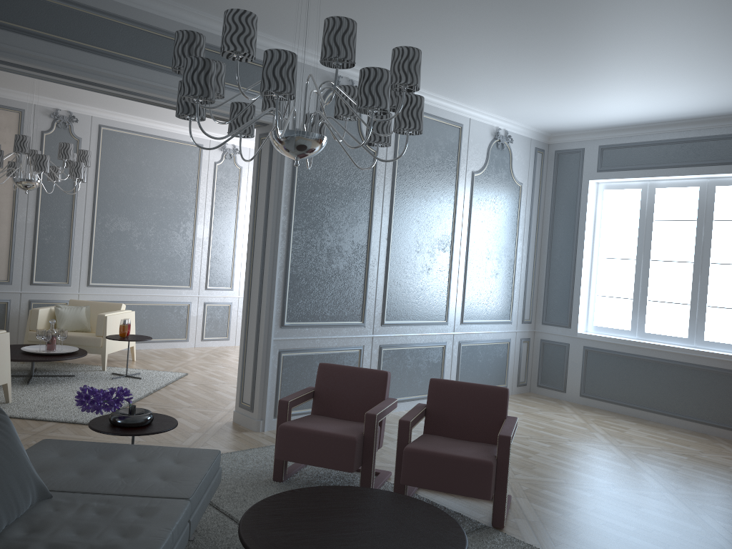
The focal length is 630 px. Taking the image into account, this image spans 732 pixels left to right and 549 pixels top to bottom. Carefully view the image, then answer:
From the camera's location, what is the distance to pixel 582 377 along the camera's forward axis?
6.33 m

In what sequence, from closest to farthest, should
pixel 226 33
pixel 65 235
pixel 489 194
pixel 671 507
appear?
pixel 226 33, pixel 671 507, pixel 489 194, pixel 65 235

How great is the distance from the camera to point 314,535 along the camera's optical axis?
2354mm

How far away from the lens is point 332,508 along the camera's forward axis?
2617mm

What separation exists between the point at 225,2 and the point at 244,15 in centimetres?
191

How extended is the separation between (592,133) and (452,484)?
4.48 meters

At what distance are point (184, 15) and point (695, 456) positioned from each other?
4.73 metres

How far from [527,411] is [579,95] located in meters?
2.82

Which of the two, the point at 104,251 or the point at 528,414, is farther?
the point at 104,251

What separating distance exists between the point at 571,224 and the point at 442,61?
8.90 feet

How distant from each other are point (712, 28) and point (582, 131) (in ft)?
9.15

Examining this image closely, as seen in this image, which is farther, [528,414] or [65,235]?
[65,235]

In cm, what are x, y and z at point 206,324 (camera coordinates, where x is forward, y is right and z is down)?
(820, -207, 79)

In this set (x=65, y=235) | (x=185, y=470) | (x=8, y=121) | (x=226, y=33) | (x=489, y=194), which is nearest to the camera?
(x=226, y=33)

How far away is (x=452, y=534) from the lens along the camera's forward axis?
2.45 meters

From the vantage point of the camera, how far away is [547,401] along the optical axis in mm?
6367

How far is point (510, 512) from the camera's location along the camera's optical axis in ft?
11.0

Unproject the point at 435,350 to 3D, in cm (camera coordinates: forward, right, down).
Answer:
(572, 63, 79)

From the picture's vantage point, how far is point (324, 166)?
4.76 m

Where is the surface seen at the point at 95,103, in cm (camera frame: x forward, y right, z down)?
(683, -292, -173)

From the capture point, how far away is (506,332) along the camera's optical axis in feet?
21.1

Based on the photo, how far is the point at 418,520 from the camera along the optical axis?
257 centimetres

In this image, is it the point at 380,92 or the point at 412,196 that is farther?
the point at 412,196
